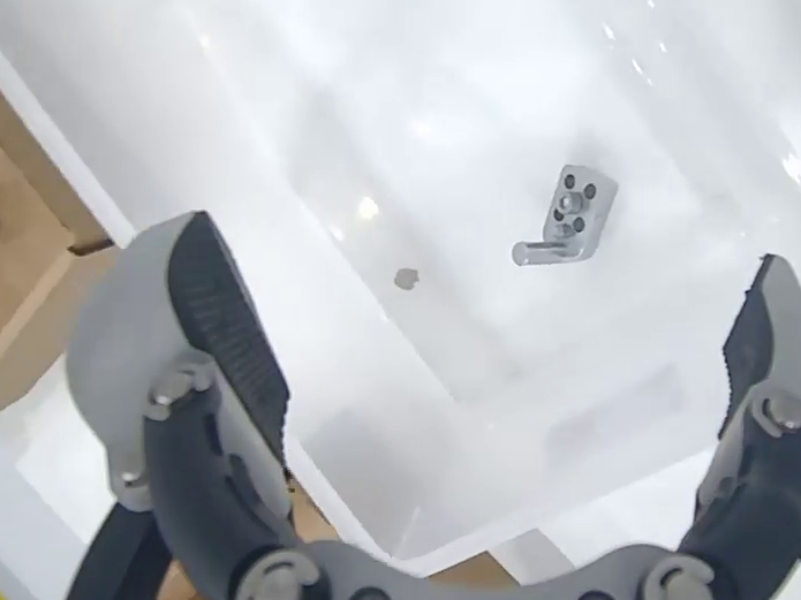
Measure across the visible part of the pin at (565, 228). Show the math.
Physical span ~ 4.6 cm
Endpoints: (543, 265), (602, 172)
Span in the image = sqrt((602 - 543)**2 + (265 - 172)**2) = 110 px
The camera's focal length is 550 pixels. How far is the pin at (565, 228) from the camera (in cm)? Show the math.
Distance from the camera = focal length * physical span / span in the image = 550 * 4.6 / 110 = 23.0 cm
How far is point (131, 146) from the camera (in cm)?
24.5
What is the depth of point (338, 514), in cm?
22.6
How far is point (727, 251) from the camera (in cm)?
23.5
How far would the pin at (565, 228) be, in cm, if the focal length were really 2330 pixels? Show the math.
Distance from the camera = focal length * physical span / span in the image = 2330 * 4.6 / 110 = 97.4 cm
